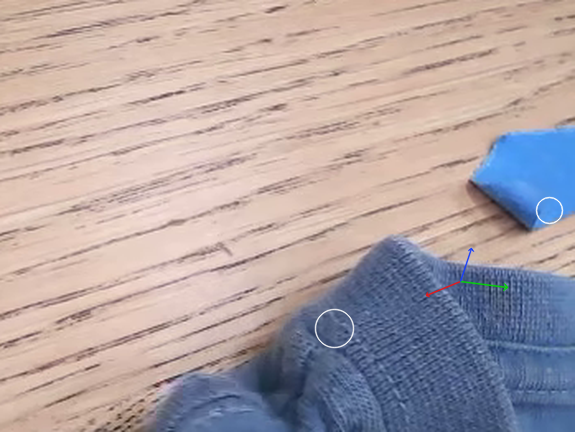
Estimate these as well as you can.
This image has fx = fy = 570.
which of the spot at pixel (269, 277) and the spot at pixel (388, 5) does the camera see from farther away the spot at pixel (388, 5)
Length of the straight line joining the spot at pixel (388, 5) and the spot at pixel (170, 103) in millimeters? around 50 millimeters
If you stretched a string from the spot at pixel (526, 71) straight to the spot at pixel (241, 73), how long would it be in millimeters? around 60 millimeters
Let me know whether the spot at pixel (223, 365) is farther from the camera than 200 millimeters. no
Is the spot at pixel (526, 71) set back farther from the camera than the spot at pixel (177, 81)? yes
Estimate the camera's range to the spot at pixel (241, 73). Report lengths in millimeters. around 106 millimeters
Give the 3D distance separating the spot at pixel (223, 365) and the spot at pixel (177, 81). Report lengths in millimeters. around 49 millimeters
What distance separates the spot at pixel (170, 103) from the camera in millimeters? around 99 millimeters
